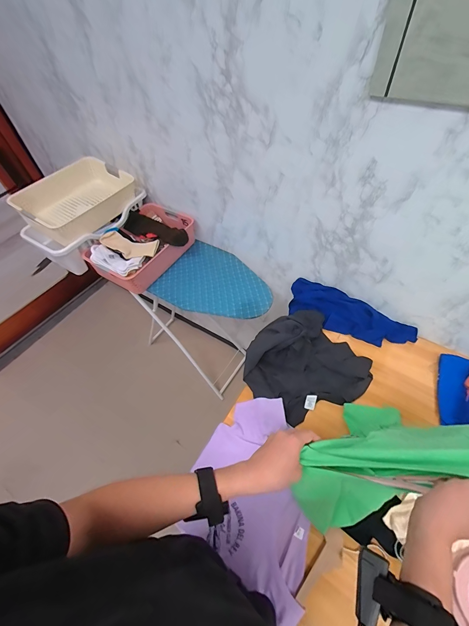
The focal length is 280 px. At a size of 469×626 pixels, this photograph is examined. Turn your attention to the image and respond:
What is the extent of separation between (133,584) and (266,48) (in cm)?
84.7

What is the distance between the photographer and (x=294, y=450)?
429 mm

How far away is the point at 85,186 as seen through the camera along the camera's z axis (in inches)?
42.07

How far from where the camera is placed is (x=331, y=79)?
1.792 ft

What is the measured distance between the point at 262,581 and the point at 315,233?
818mm

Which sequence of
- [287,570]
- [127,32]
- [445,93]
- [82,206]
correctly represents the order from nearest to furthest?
[445,93]
[287,570]
[127,32]
[82,206]

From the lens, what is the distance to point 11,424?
5.216 feet

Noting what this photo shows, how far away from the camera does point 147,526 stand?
35.7 centimetres

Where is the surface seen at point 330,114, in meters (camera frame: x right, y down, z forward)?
(0.200, -0.413, 0.587)

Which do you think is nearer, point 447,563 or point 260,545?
point 447,563

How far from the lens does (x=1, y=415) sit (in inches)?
61.66

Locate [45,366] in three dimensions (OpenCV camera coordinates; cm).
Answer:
(-115.8, 32.7, 173.1)

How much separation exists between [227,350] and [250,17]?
51.88 inches

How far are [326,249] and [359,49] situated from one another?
0.43 m

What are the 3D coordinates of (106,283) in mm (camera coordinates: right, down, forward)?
(-905, -209, 1985)

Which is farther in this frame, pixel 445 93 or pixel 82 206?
pixel 82 206

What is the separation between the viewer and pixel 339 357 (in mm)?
803

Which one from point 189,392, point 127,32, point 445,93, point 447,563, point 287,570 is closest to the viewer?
point 447,563

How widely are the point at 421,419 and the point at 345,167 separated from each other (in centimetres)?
64.6

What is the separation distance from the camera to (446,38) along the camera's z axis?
42.3 centimetres

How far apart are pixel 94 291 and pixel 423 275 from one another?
1.92 m

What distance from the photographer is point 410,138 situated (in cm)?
53.7

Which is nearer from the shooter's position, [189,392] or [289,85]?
[289,85]
